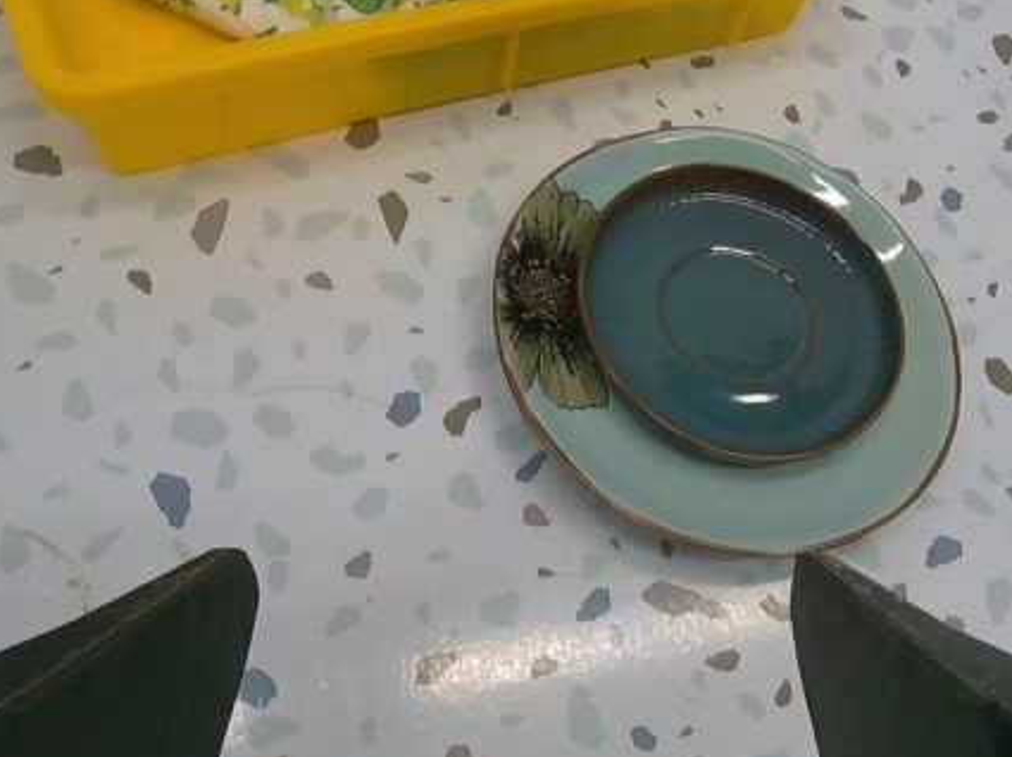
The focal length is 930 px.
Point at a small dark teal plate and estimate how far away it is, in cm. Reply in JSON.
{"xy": [739, 310], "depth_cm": 38.9}
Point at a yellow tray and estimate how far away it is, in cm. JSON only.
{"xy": [163, 89], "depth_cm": 32.9}
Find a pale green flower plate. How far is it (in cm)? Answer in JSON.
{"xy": [786, 508], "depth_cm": 34.8}
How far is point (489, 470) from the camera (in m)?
0.35
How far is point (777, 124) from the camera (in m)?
0.46
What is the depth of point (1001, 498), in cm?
39.2
